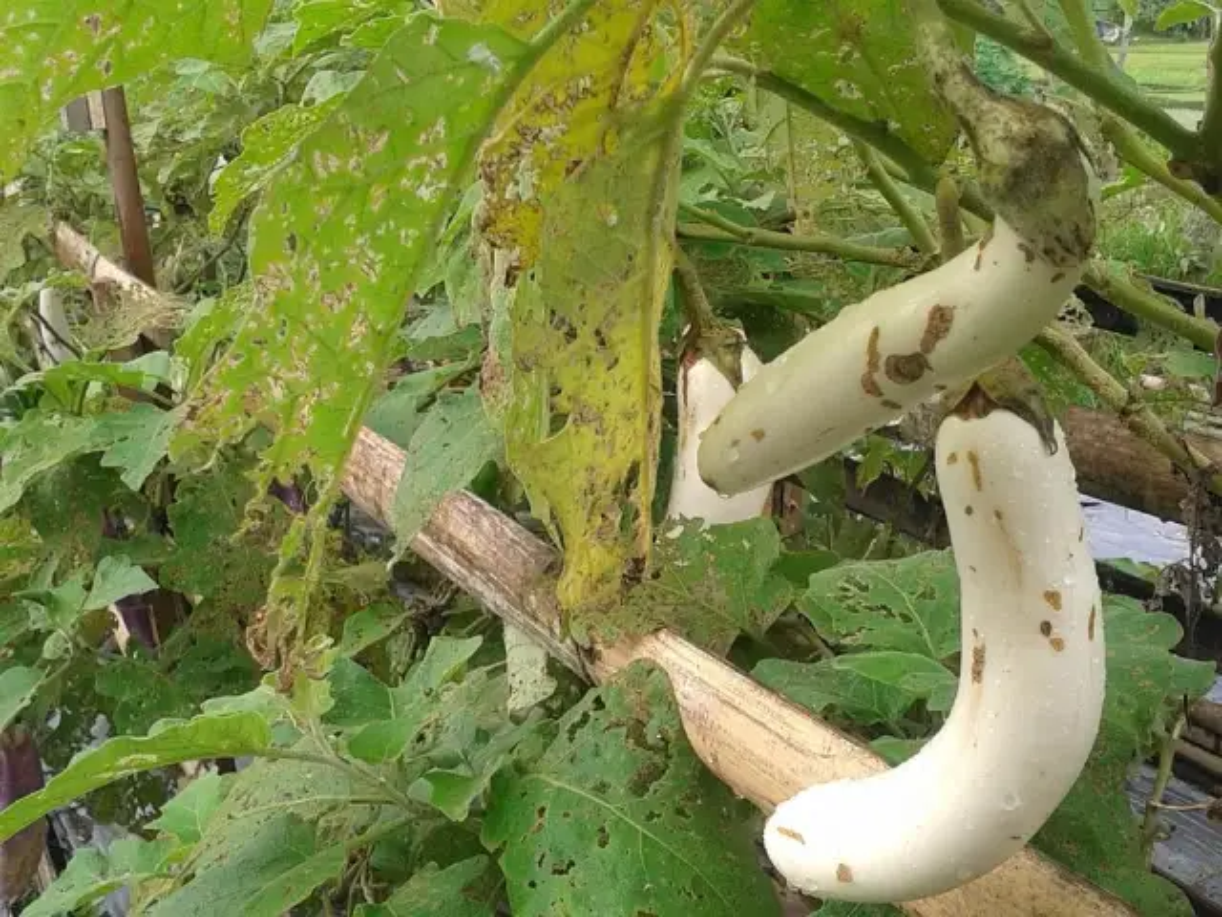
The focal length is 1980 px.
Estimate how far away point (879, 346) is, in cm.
57.4
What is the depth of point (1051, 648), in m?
0.618
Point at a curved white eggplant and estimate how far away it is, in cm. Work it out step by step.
Location: (993, 700)
Edge pixels: (894, 898), (1062, 436)
Apparent span = √((1062 - 894)² + (898 - 436)²) = 492 px
Physical span ≈ 15.6 cm
Distance from the camera = focal length · physical span / apparent span = 1980 · 15.6 / 492 = 62.8 cm
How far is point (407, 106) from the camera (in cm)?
61.4
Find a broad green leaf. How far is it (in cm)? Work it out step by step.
Location: (356, 243)
Edge pixels: (264, 480), (459, 21)
Apparent span = √((459 - 264)² + (480 - 21)²) = 499 px
Physical span ≈ 15.8 cm
Distance from the camera = focal length · physical span / apparent span = 1980 · 15.8 / 499 = 62.7 cm
